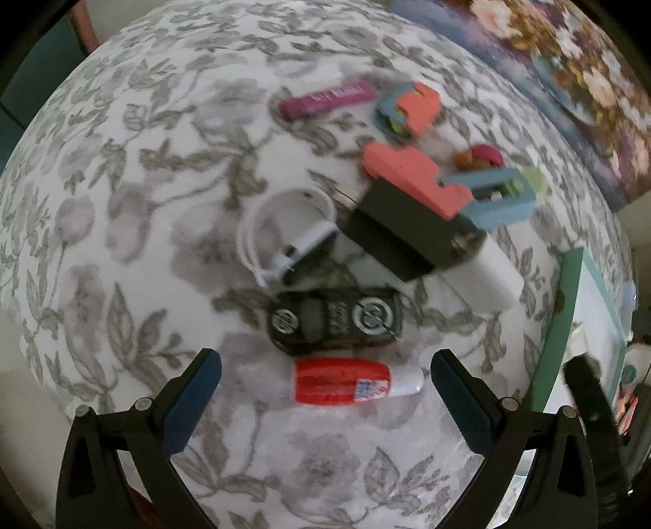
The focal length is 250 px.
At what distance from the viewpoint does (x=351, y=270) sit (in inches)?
5.77

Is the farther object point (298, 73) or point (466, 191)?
point (298, 73)

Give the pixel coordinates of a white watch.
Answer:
[285,240]

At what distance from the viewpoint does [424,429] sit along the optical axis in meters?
0.14

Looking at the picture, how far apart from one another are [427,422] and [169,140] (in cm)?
27.9

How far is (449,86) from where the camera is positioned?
185mm

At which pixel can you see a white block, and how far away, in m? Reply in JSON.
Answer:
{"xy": [494, 273], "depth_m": 0.116}

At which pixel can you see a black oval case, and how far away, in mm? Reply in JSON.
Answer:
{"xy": [336, 320], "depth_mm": 116}

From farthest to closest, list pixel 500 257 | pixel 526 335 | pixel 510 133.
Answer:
pixel 510 133 > pixel 526 335 > pixel 500 257

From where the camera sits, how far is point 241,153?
14.8cm

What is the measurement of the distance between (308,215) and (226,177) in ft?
0.20

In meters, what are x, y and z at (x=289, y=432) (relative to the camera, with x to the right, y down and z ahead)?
(-0.021, 0.092, 0.129)

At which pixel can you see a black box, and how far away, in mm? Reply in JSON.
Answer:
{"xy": [403, 232], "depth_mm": 113}

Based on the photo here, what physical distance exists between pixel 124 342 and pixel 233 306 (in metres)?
0.09

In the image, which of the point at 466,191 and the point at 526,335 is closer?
the point at 466,191

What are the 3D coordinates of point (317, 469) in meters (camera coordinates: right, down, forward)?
(-0.005, 0.122, 0.127)

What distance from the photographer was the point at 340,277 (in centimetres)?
14.5

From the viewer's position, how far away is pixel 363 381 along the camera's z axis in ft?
0.40

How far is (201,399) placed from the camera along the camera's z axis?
0.272 feet

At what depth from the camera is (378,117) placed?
0.16m

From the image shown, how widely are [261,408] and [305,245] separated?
9.7 cm
